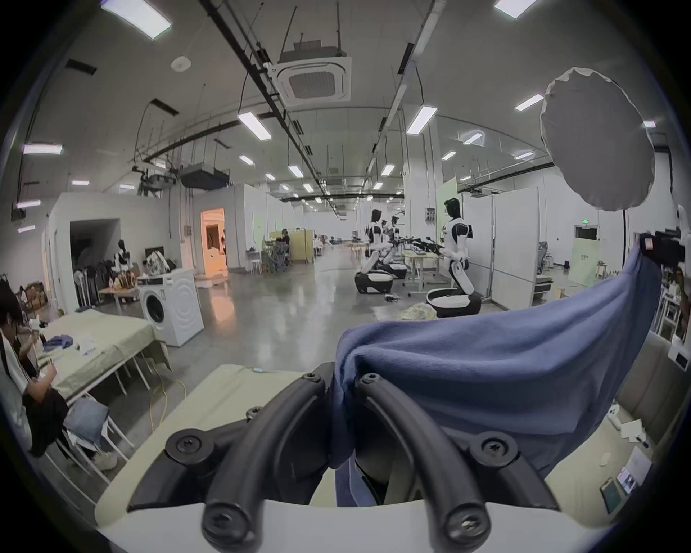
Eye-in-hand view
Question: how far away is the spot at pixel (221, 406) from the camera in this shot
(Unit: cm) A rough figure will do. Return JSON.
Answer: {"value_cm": 64}

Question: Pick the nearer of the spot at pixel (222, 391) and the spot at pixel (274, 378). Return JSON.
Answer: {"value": "spot at pixel (222, 391)"}

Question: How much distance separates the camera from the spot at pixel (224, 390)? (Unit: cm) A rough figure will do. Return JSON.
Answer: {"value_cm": 73}

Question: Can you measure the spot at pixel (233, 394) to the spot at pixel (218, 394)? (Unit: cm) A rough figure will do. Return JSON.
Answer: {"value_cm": 7}

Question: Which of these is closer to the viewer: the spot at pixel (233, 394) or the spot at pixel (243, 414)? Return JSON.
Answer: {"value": "spot at pixel (243, 414)"}

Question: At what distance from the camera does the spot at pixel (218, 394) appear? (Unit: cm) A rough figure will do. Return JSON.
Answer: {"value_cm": 71}

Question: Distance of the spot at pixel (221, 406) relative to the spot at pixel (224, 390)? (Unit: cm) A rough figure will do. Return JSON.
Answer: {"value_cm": 11}

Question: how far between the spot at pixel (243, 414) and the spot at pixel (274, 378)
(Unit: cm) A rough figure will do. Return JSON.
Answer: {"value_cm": 26}

